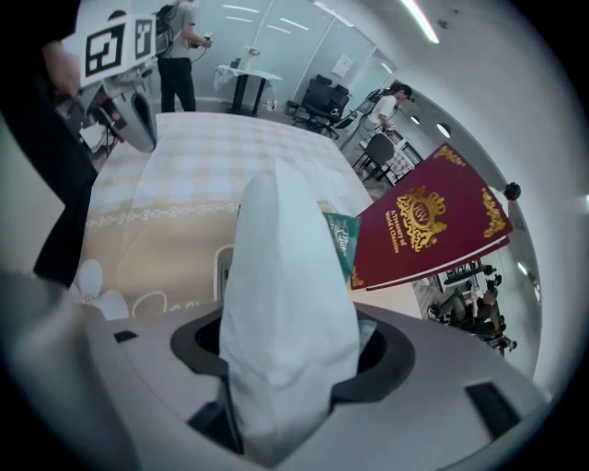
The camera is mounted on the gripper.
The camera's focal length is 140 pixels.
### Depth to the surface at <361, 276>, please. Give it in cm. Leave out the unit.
24.6

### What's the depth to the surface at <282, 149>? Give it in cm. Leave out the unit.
39.0

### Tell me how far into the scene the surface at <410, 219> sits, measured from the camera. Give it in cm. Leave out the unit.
18.0

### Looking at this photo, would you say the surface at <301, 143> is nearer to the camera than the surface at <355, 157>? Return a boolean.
true

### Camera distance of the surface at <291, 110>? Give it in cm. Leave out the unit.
245.1

